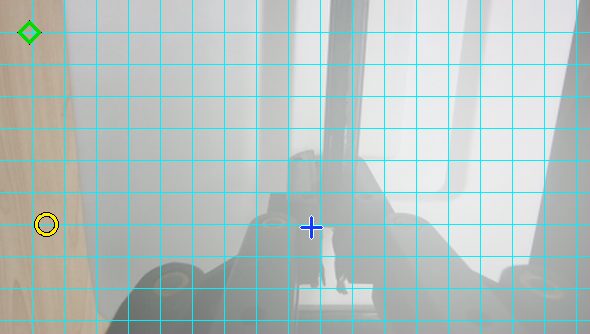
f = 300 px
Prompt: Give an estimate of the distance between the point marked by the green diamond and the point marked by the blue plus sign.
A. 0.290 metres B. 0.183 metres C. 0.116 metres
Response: A

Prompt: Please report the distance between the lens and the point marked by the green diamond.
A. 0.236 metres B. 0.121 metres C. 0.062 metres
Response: A

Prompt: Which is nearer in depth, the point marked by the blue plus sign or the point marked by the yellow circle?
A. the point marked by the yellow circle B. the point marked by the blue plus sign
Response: B

